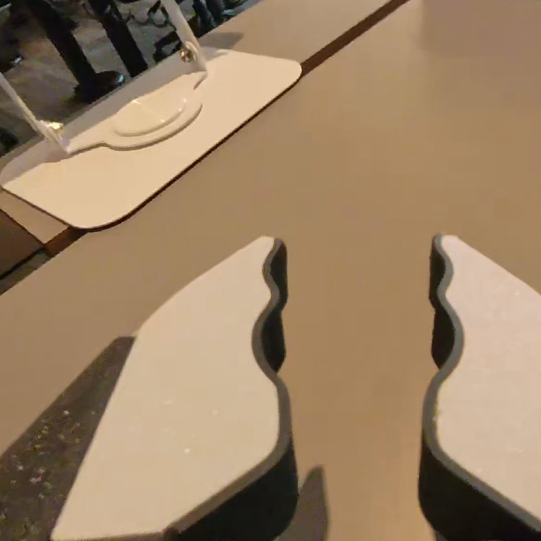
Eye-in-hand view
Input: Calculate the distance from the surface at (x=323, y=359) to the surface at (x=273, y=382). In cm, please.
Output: Approx. 15.8 centimeters
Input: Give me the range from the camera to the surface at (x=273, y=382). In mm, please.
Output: Approx. 82 millimeters
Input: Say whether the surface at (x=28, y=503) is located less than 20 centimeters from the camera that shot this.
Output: Yes
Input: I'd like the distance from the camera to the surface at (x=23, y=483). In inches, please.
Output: Approx. 2.9 inches
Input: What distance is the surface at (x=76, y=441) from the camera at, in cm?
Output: Approx. 7.8 centimeters
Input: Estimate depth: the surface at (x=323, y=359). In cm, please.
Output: Approx. 23.6 centimeters
